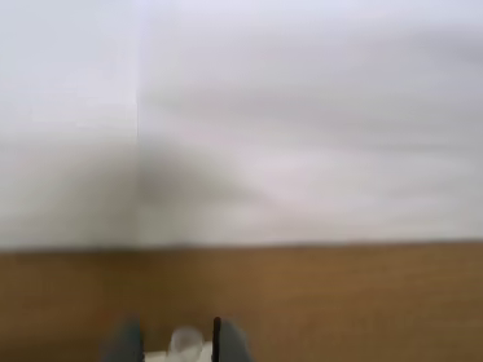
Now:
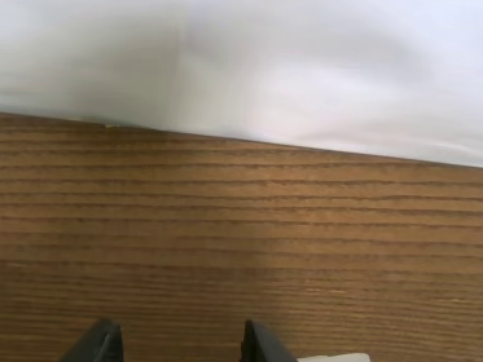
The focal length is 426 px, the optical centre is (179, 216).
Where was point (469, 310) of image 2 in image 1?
[335, 333]
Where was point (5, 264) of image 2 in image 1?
[51, 337]
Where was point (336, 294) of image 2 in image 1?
[250, 332]
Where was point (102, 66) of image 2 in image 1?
[98, 218]
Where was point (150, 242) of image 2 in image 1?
[135, 315]
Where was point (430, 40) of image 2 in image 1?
[267, 186]
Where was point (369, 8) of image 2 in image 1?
[229, 177]
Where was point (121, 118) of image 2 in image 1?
[111, 243]
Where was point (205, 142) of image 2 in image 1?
[163, 251]
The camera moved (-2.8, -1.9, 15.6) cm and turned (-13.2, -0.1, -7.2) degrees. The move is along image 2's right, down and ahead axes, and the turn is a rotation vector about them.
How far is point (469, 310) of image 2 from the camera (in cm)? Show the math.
In image 1: (335, 333)
Lens distortion: small
With the camera's turn undone = (335, 333) rotated by (13.2, 0.1, 7.2) degrees = (320, 250)
Shift in x = 320 - 469 = -149 px
Pixels from centre = 320 - 179 = 141 px
Depth = (focal length * move right - pixels from centre * move ahead) / shift = (426 * (-2.8) - 141 * 15.6) / (-149) = (-1192.8 - 2199.6) / (-149) = -3392.4 / (-149) = 22.8 cm
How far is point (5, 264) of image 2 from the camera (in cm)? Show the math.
In image 1: (51, 337)
Lens distortion: small
With the camera's turn undone = (51, 337) rotated by (13.2, 0.1, 7.2) degrees = (48, 220)
Shift in y = 220 - 264 = -44 px
Pixels from centre = 220 - 216 = 4 px
Depth = (focal length * move down - pixels from centre * move ahead) / shift = (426 * (-1.9) - 4 * 15.6) / (-44) = (-809.4 - 62.4) / (-44) = -871.8 / (-44) = 19.8 cm
